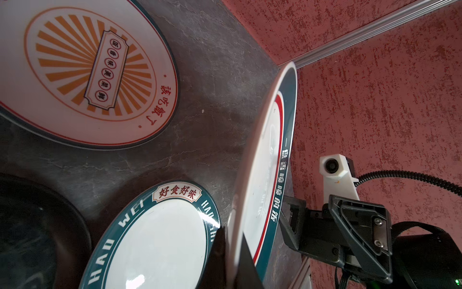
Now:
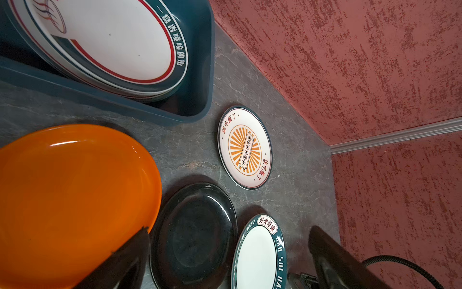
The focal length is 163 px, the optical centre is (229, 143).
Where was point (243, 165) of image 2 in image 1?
[102, 101]
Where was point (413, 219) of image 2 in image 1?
[356, 130]
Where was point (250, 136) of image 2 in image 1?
[115, 39]
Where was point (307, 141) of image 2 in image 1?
[249, 58]
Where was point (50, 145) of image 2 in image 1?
out of view
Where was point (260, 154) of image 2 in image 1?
[152, 77]
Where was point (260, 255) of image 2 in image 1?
[174, 241]
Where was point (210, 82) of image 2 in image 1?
out of view
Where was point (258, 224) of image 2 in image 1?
[157, 201]
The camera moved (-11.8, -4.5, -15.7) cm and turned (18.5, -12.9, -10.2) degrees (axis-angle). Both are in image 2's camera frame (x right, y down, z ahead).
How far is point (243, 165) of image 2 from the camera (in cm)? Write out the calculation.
Match in image 1: (102, 101)
Lens distortion: small
Without the rotation = (102, 101) rotated by (-18.5, 12.9, 10.2) degrees = (160, 141)
Parallax in x = 160 - 243 = -83 px
Pixels from centre = 160 - 229 = -69 px
Depth = (focal length * move right - pixels from centre * move ahead) / parallax = (163 * (-11.8) - (-69) * (-15.7)) / (-83) = (-1923.4 - 1083.3) / (-83) = -3006.7 / (-83) = 36.2 cm
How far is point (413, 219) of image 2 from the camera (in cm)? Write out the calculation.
Match in image 1: (356, 130)
Lens distortion: small
Without the rotation = (356, 130) rotated by (-18.5, 12.9, 10.2) degrees = (435, 222)
Parallax in x = 435 - 413 = 22 px
Pixels from centre = 435 - 229 = 206 px
Depth = (focal length * move right - pixels from centre * move ahead) / parallax = (163 * (-11.8) - 206 * (-15.7)) / 22 = (-1923.4 - (-3234.2)) / 22 = 1310.8 / 22 = 59.6 cm
